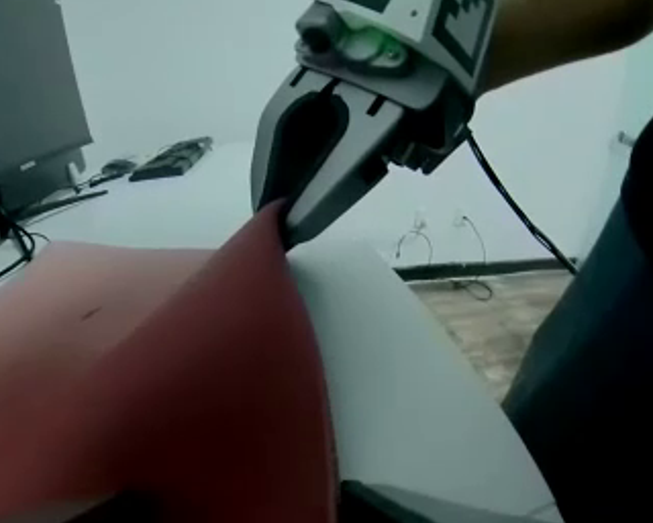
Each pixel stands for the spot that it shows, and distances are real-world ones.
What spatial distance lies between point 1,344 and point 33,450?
0.160 metres

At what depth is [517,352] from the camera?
4.741 feet

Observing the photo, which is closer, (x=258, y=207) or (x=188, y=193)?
(x=258, y=207)

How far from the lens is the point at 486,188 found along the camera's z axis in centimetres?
172.2

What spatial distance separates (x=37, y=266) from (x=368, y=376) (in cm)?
39.0

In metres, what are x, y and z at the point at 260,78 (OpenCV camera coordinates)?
(-0.207, -0.678, 1.086)

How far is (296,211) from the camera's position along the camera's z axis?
18.7cm

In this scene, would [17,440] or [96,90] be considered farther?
[96,90]

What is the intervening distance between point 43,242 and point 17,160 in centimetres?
15.0

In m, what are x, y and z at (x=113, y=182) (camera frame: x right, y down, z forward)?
(-0.511, -0.224, 0.658)

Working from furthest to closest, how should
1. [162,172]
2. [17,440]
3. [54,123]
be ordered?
[162,172] → [54,123] → [17,440]

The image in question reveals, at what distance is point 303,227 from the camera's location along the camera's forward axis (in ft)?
0.613

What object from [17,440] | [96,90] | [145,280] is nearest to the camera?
[17,440]

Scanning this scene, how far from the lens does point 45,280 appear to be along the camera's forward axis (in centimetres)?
24.5

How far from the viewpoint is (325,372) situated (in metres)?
0.183

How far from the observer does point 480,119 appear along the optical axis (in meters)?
1.556

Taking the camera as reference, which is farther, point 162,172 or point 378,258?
point 162,172

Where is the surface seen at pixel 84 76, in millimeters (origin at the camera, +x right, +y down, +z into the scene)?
(-771, -709, 829)

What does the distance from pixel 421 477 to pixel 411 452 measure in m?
0.014

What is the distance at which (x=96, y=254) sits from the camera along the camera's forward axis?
0.300 m

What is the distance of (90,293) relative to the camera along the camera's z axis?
23.1cm

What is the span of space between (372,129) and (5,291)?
391 mm

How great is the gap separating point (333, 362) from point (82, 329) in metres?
0.195
